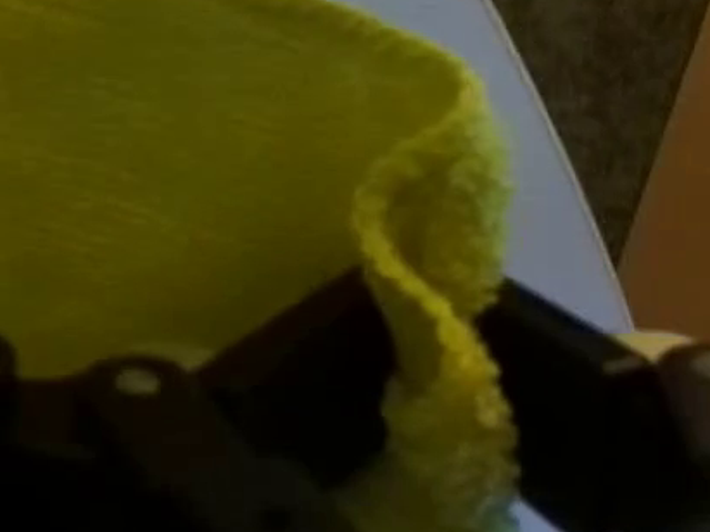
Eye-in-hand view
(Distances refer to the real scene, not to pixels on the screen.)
Measured point to point, the spot at pixel (374,45) and the spot at pixel (35,227) are 51 mm apart.
The vector from the spot at pixel (277,346) to the spot at pixel (287,177) has a length of 40 mm.
Of the two, the spot at pixel (277,346) and the spot at pixel (287,177), the one nearest the camera is the spot at pixel (277,346).
The spot at pixel (374,45) has a depth from the camera of 166 mm.
Ranking the spot at pixel (35,227) and the spot at pixel (158,403) by depth, the farther comes out as the spot at pixel (35,227).
